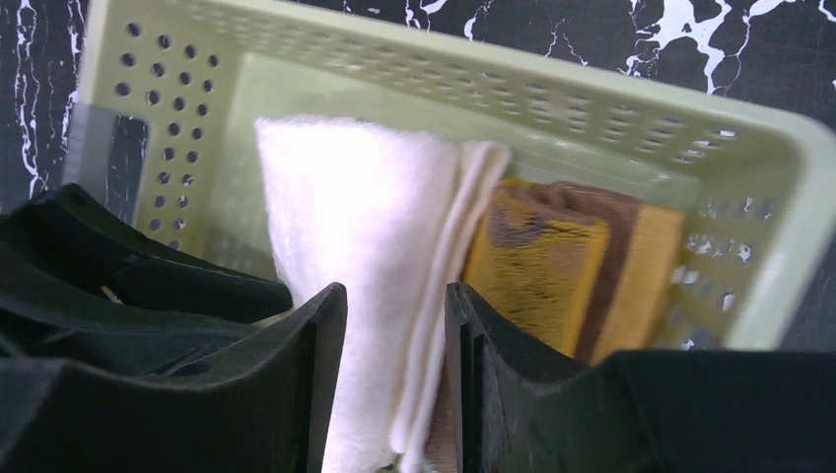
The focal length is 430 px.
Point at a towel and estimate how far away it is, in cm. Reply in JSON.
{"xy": [535, 258], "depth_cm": 16.5}
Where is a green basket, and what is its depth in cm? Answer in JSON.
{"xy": [727, 160], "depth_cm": 15.0}
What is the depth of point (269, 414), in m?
0.072
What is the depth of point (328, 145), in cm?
19.4
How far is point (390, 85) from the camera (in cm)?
22.1
